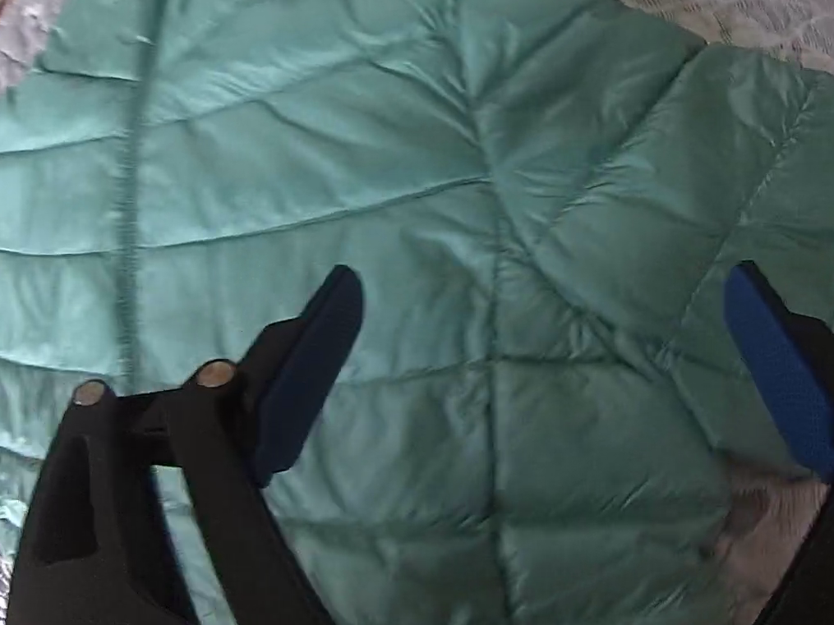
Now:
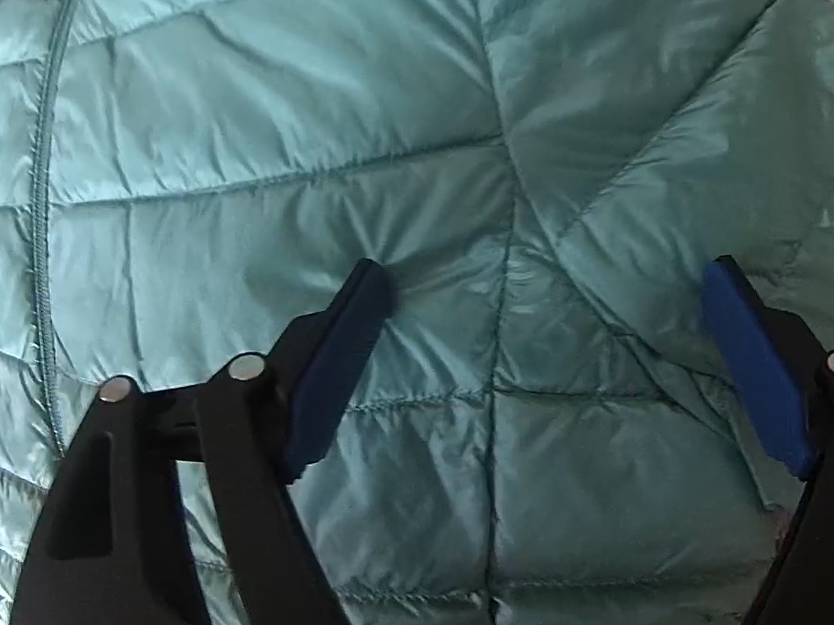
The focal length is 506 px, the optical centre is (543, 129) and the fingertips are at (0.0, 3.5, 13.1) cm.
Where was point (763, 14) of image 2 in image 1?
[683, 68]
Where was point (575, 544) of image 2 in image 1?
[558, 476]
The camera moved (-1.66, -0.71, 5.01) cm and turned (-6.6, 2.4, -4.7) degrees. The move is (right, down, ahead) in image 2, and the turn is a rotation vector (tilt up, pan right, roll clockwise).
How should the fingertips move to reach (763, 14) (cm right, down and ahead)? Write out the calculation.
Same point in image 1: (683, 68)
Lens distortion: too large to triangulate
Estimated depth ≈ 13.6 cm
Right of the camera ≈ 6.5 cm
Down from the camera ≈ -3.4 cm
Offset = (right, down, depth) − fingertips = (6.5, -3.4, 13.6) − (0.0, 3.5, 13.1) = (6.5, -6.9, 0.5) cm
Between the fingers? no
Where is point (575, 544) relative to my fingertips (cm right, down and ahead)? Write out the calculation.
Same point in image 1: (558, 476)
Lens distortion: too large to triangulate
Estimated depth ≈ 9.1 cm
Right of the camera ≈ 0.8 cm
Down from the camera ≈ 10.0 cm
Offset = (right, down, depth) − fingertips = (0.8, 10.0, 9.1) − (0.0, 3.5, 13.1) = (0.8, 6.5, -4.0) cm
Between the fingers? no
